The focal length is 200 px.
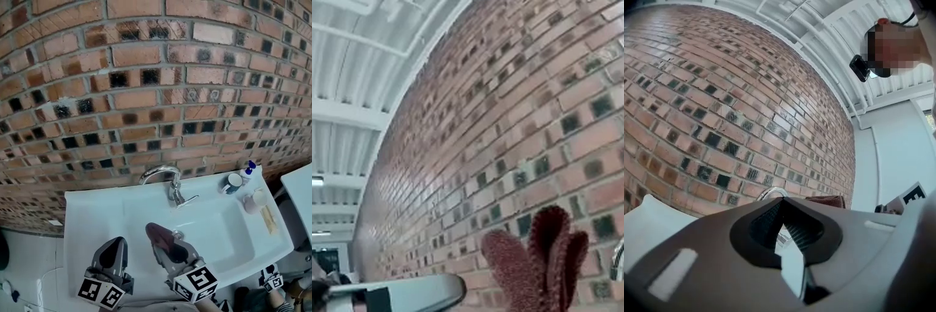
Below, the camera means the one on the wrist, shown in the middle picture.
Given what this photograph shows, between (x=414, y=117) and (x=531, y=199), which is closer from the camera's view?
(x=531, y=199)

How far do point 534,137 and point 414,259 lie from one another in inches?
38.21

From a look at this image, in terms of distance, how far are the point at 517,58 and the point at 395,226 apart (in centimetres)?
133.4

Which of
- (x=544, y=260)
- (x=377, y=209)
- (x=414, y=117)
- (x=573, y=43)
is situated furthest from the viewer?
(x=377, y=209)

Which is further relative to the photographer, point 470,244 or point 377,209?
point 377,209

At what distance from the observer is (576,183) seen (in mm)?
361

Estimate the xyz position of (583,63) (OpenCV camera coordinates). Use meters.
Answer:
(0.246, -0.238, 0.421)

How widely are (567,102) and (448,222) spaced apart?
601 mm

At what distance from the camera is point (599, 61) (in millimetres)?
384

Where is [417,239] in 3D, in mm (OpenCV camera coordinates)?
(-294, 424, 1050)

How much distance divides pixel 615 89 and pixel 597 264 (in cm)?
36.5

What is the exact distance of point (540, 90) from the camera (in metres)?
0.510

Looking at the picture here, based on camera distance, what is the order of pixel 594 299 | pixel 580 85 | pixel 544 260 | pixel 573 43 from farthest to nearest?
pixel 573 43, pixel 580 85, pixel 594 299, pixel 544 260

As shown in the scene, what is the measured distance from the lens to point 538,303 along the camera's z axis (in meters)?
0.067

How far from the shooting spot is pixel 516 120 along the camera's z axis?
56.0cm

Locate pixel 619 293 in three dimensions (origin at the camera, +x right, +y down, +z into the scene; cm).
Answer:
(25.8, 23.9, 22.0)

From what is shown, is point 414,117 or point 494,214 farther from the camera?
point 414,117

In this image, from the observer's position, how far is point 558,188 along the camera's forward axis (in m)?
0.397

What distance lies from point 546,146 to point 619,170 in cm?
18.7

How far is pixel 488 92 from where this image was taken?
715mm

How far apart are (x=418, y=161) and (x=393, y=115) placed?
105.3 centimetres

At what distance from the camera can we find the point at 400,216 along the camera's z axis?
1.350m

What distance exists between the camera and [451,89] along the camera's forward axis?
3.241ft
